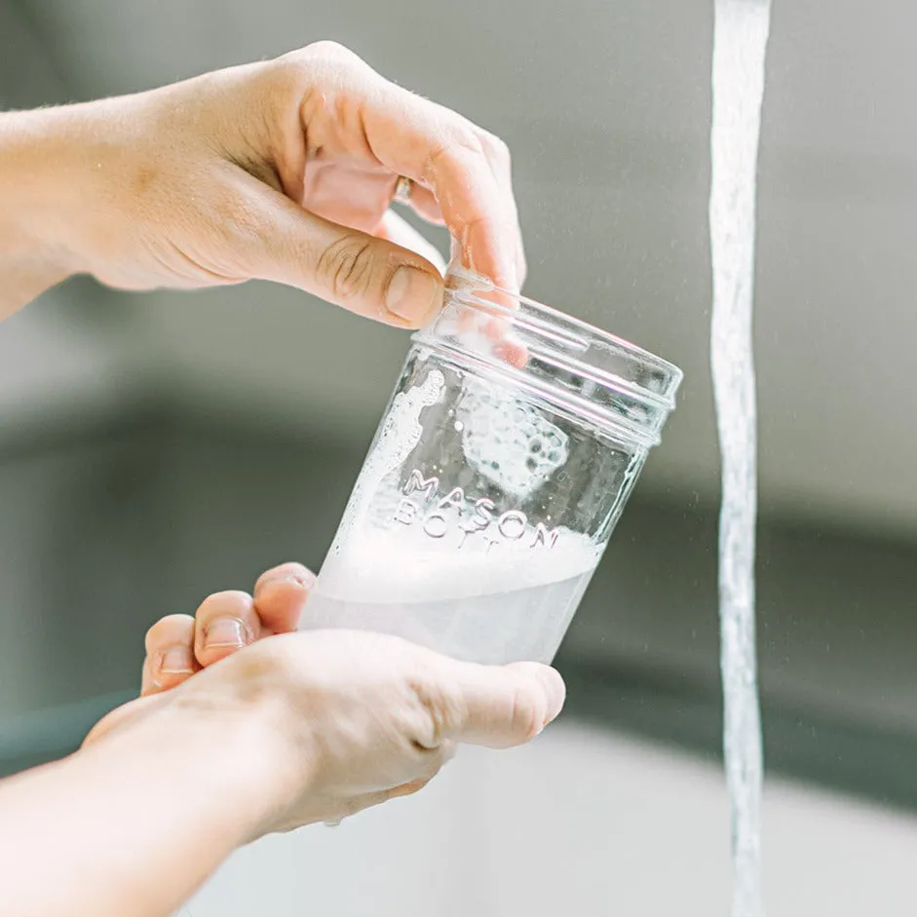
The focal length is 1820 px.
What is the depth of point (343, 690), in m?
0.541
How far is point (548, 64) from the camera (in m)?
0.825
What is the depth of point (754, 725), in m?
0.825
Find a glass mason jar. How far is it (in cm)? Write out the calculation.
Pixel: (492, 481)
Opposite edges: (398, 633), (587, 325)
Apparent size = sqrt((587 - 398)^2 + (633 - 325)^2) = 361 px
Real size ≈ 11.3 cm
Depth = focal length * real size / apparent size = 1820 * 11.3 / 361 = 57.0 cm
